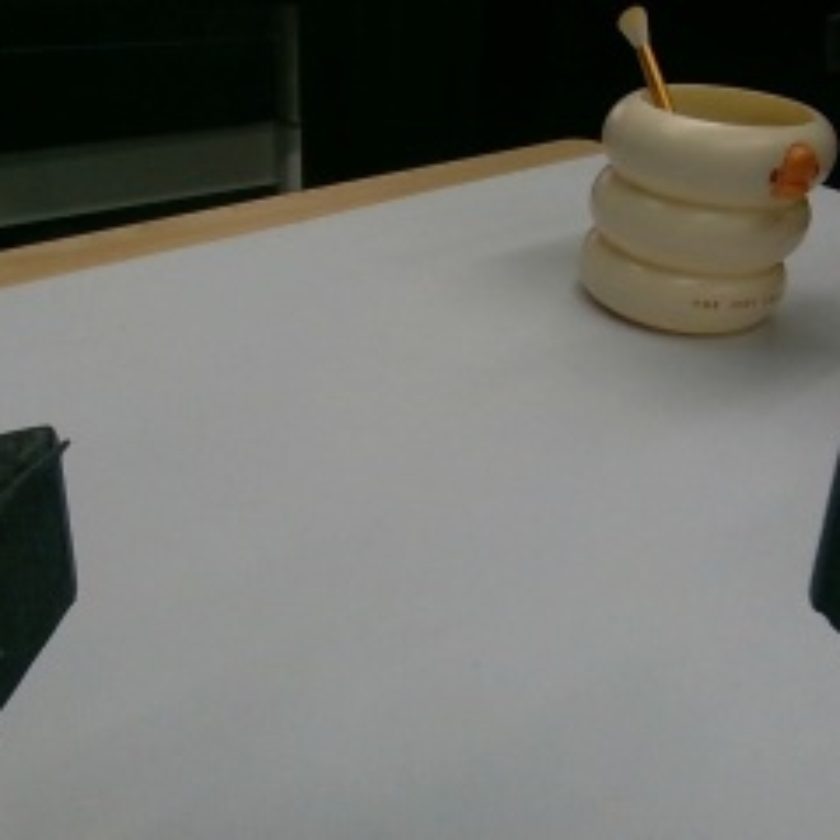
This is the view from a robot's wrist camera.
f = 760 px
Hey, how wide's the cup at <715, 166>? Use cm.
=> Approx. 9.6 centimeters.
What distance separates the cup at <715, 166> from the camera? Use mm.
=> Approx. 318 millimeters.
